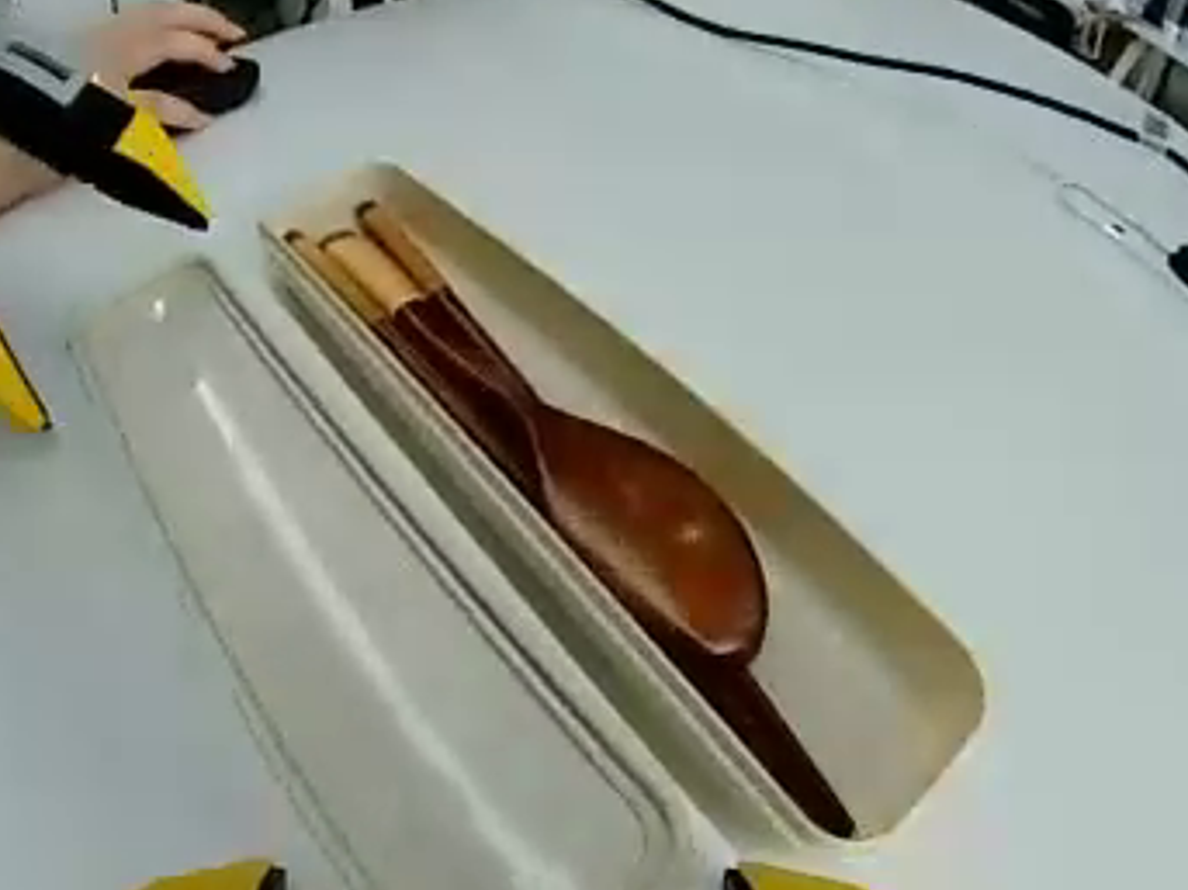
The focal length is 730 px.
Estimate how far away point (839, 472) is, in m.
0.17
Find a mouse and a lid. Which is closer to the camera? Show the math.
Mouse: pixel (213, 88), depth: about 30.2 cm
Lid: pixel (479, 794), depth: about 13.5 cm
Depths: 13.5 < 30.2
Closer to the camera: lid
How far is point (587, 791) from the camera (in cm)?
13.4
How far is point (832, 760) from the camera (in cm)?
12.4
